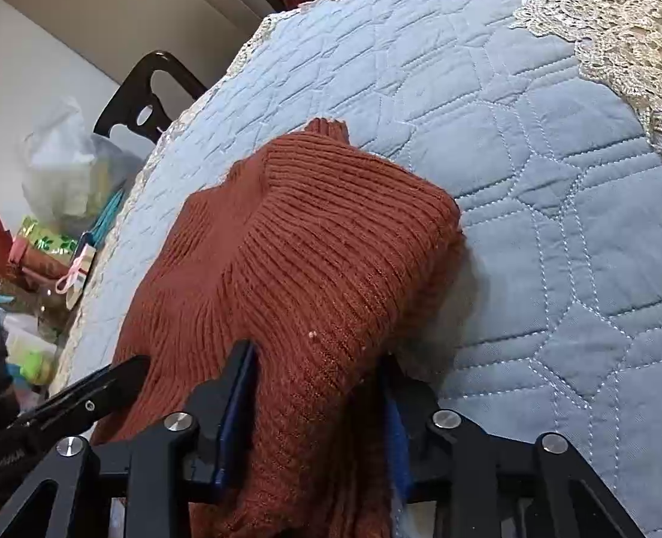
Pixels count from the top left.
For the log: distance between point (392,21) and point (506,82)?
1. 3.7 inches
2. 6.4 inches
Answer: 2
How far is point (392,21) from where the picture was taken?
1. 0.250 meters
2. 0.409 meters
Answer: 1
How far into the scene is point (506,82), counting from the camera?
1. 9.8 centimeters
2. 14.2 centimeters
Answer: 2
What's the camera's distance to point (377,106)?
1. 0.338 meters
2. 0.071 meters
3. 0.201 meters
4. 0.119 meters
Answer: 3
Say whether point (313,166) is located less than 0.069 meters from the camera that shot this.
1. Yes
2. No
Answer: 2
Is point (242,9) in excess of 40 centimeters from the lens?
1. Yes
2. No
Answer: 1
